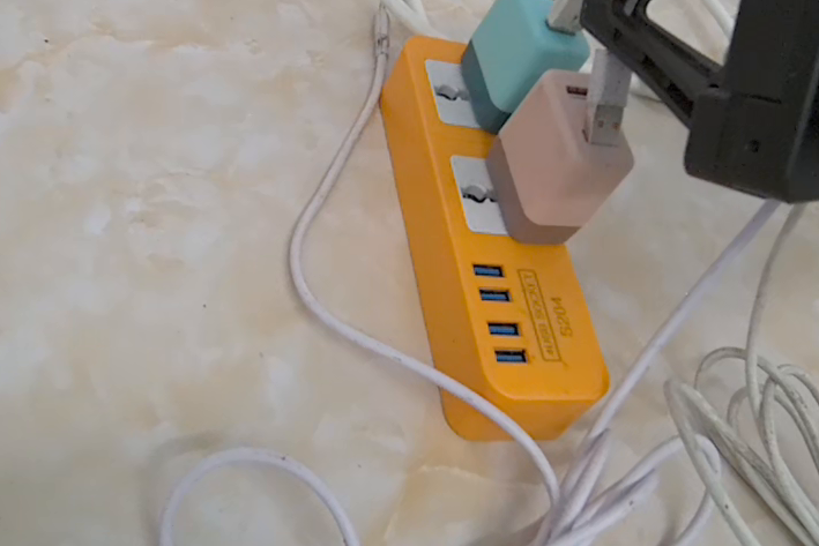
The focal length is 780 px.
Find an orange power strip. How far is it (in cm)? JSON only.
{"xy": [503, 296], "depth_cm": 26.7}
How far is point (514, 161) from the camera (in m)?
0.28
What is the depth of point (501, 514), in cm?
25.7
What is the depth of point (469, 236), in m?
0.28
